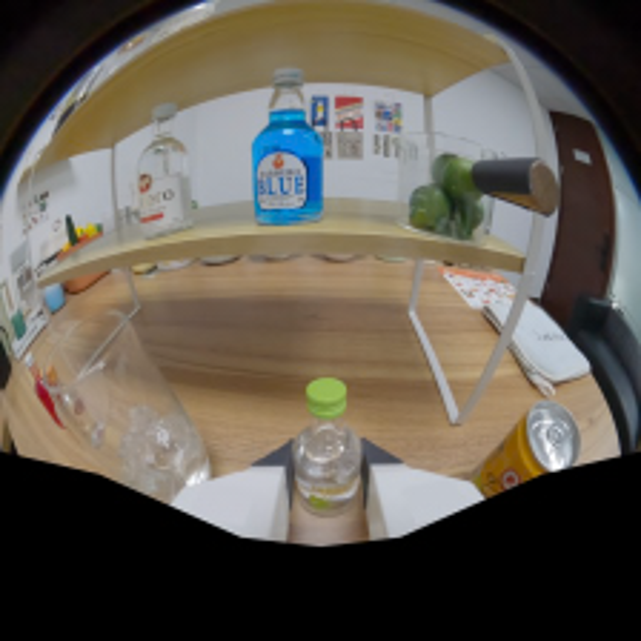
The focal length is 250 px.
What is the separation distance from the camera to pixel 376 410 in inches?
8.40

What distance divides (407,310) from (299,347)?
176mm

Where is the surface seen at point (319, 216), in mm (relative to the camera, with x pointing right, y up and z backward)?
(-1, 59, -130)

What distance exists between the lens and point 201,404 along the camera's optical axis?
8.41 inches

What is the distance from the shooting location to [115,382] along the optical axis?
7.0 centimetres

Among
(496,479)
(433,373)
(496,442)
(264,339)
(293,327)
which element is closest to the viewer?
(496,479)

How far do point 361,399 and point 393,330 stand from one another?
126mm

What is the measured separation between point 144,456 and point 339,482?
0.303 feet

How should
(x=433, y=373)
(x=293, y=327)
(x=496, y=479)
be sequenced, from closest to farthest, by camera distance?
(x=496, y=479) → (x=433, y=373) → (x=293, y=327)

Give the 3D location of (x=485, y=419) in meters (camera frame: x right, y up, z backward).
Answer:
(0.160, -0.095, -0.191)

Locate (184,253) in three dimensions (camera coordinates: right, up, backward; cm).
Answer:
(-7.3, 3.7, -11.6)

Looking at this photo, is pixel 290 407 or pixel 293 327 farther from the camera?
pixel 293 327

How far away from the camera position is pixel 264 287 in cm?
43.4

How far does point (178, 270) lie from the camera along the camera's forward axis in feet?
1.751

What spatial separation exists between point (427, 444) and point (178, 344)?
30.8 cm

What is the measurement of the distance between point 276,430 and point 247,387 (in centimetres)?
6.1

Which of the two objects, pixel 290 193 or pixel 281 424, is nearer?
pixel 290 193

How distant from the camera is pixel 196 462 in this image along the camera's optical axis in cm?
11.7

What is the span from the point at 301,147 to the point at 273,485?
0.150 m

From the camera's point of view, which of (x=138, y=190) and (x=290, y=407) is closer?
(x=138, y=190)

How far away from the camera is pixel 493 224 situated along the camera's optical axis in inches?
67.10

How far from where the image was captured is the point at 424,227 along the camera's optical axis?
113 millimetres

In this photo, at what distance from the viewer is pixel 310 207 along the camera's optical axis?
12.1 cm
